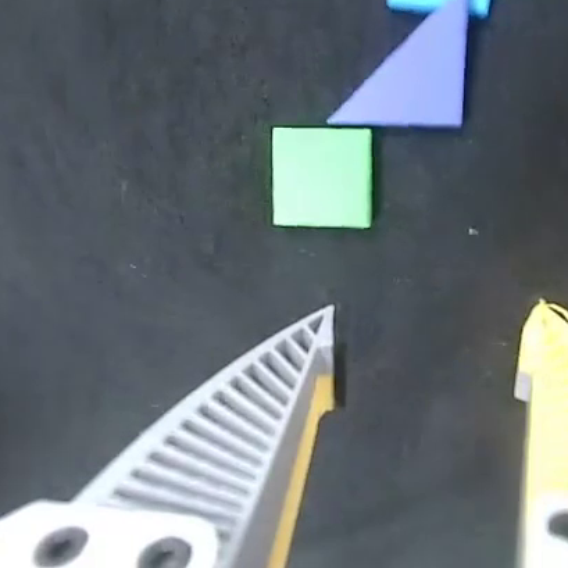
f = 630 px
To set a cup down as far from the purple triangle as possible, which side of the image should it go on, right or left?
left
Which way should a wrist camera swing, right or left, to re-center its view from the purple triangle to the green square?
left
